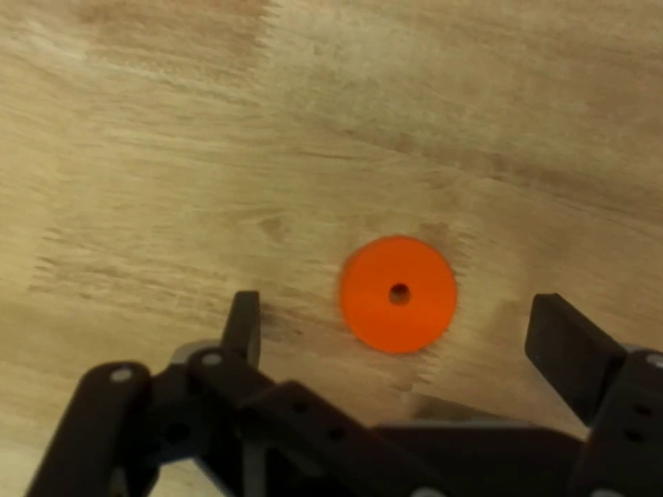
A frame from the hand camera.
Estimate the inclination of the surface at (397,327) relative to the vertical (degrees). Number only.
88
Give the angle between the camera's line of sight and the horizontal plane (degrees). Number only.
82
